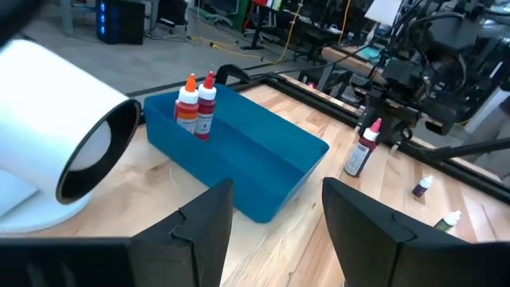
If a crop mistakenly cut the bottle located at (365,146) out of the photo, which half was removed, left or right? Right.
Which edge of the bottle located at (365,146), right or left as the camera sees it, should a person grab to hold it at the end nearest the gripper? Left.
